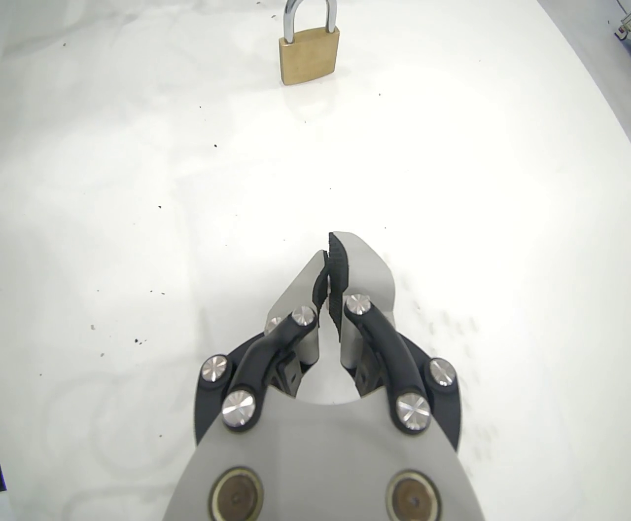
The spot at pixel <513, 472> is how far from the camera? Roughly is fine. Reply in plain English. Relative to the camera, the spot at pixel <513, 472> sits at a depth of 13 centimetres.
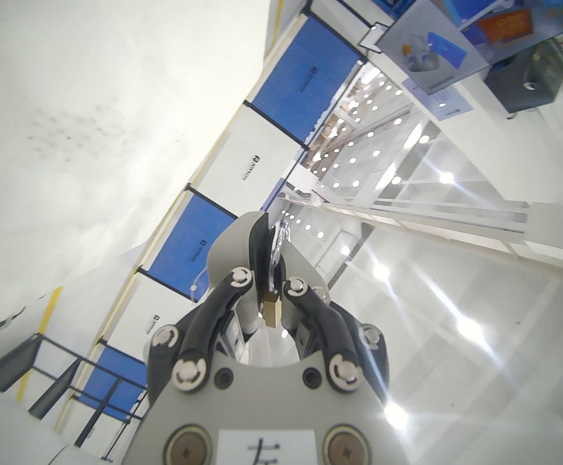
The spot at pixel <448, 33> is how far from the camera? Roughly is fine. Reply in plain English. Relative to the camera, the spot at pixel <448, 33> sits at a depth of 146 centimetres.
